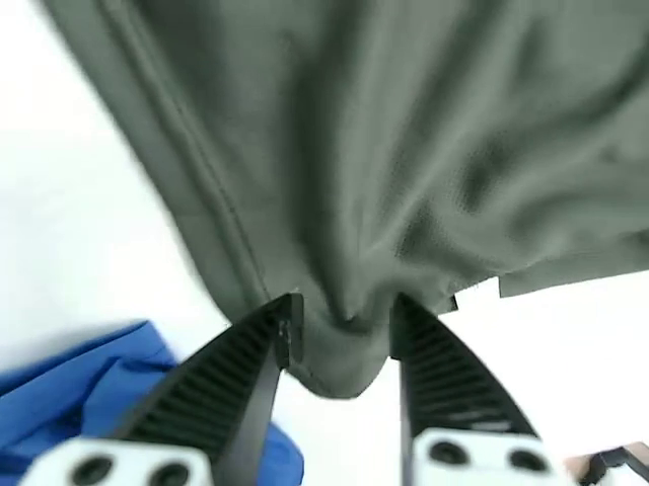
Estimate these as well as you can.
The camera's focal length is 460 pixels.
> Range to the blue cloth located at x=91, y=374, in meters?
0.163 m
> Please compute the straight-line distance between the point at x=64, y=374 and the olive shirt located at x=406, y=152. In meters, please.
0.139 m
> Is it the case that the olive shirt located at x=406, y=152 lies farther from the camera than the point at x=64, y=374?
no
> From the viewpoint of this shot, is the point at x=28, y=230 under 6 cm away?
no
